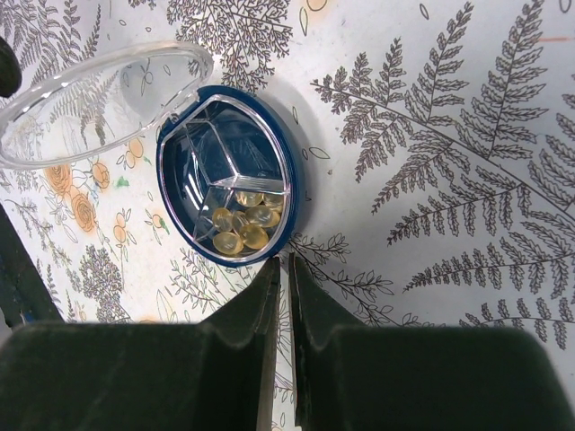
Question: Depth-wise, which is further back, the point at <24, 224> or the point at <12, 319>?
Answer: the point at <12, 319>

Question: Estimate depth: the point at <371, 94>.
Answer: about 120 mm

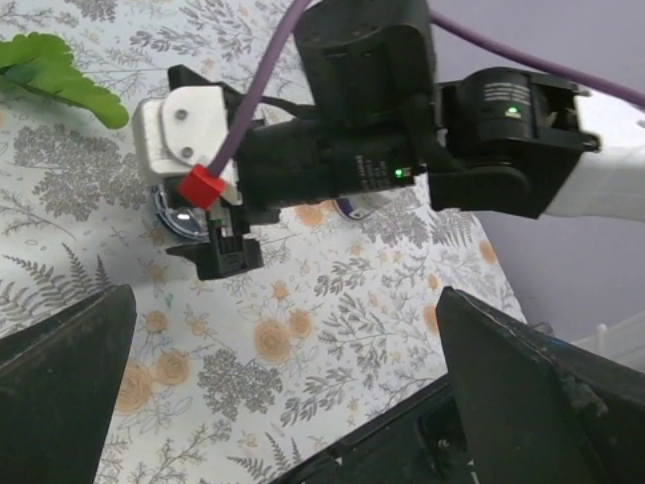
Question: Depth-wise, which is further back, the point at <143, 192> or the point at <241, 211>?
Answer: the point at <143, 192>

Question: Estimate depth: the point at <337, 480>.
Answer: about 478 mm

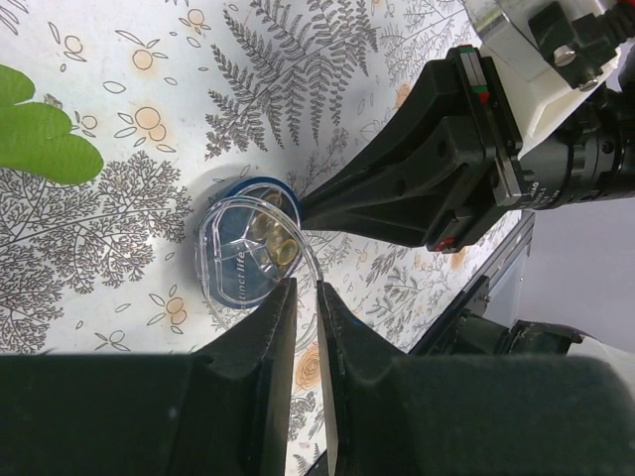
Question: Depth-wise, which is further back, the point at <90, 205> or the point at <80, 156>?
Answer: the point at <90, 205>

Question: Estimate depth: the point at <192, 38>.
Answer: about 178 mm

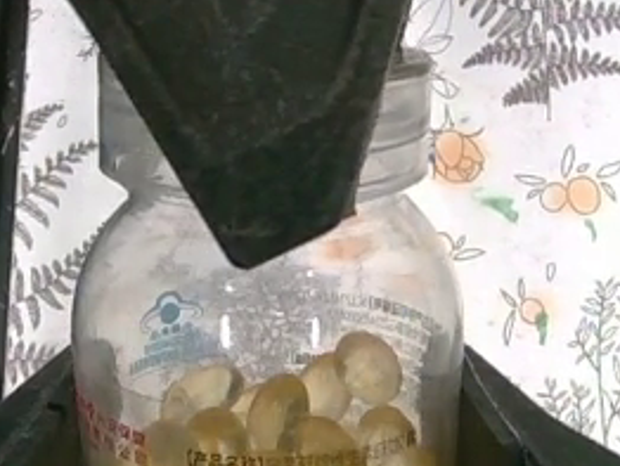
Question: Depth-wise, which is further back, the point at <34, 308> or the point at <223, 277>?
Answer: the point at <34, 308>

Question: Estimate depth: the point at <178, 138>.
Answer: about 87 mm

